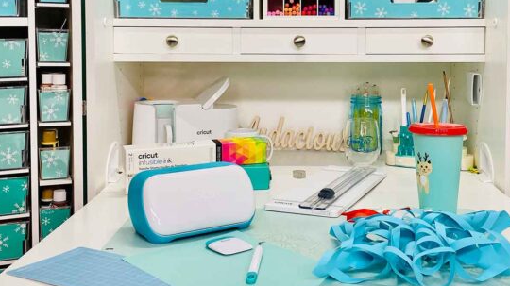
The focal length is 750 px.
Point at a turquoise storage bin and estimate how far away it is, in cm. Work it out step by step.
Position in the image: (414, 1)
Opposite edges: (347, 1), (482, 1)
Apparent size = 482 − 347 = 135 px
Actual size ≈ 32.7 cm
Distance = focal length × actual size / apparent size = 750 × 32.7 / 135 = 181.7 cm
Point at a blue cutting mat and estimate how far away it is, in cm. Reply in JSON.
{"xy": [116, 283], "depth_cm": 116.0}
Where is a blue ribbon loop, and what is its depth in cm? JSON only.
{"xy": [421, 249], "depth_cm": 116.4}
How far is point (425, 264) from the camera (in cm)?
116.5
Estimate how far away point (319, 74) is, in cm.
207.1
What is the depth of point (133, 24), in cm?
181.3
